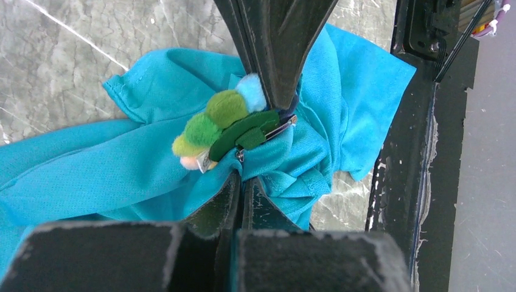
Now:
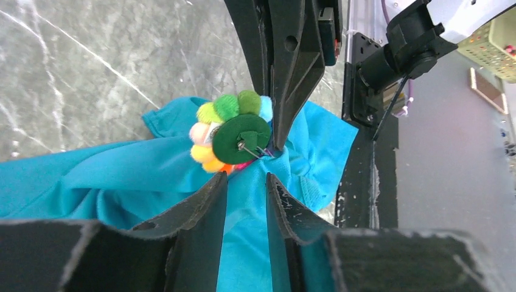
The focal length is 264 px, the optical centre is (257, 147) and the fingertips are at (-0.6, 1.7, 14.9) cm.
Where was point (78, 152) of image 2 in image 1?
[27, 145]
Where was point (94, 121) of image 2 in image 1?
[39, 98]
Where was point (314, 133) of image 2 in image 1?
[349, 84]
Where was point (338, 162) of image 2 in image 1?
[381, 119]
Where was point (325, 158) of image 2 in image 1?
[363, 116]
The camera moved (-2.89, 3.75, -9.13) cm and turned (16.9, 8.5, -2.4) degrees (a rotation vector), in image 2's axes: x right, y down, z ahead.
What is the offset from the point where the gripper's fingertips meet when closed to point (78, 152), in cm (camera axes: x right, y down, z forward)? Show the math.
In image 1: (27, 145)
Lens distortion: small
Corrected for the turn = (27, 145) rotated by (-16.9, -8.5, 2.4) degrees = (-66, 219)
Disparity in x = -66 − 78 = -144 px
Pixels from centre = -66 − 257 = -323 px
Depth = (focal length × move right − pixels from centre × move ahead) / disparity = (264 × (-2.89) − (-323) × (-9.13)) / (-144) = (-762.96 − 2948.99) / (-144) = -3711.95 / (-144) = 25.8 cm
Right of the camera ≈ -17.8 cm
Down from the camera ≈ 0.5 cm
Offset = (right, down, depth) − fingertips = (-17.8, 0.5, 25.8) − (-0.6, 1.7, 14.9) = (-17.2, -1.2, 10.9) cm
Between the fingers? no
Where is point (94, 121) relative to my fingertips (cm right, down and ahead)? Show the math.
In image 1: (39, 98)
Lens distortion: small
Corrected for the turn = (39, 98) rotated by (-16.9, -8.5, 2.4) degrees = (-31, 164)
Disparity in x = -31 − 94 = -125 px
Pixels from centre = -31 − 257 = -288 px
Depth = (focal length × move right − pixels from centre × move ahead) / disparity = (264 × (-2.89) − (-288) × (-9.13)) / (-125) = (-762.96 − 2629.44) / (-125) = -3392.4 / (-125) = 27.1 cm
Right of the camera ≈ -17.0 cm
Down from the camera ≈ -2.7 cm
Offset = (right, down, depth) − fingertips = (-17.0, -2.7, 27.1) − (-0.6, 1.7, 14.9) = (-16.4, -4.4, 12.2) cm
Between the fingers? no
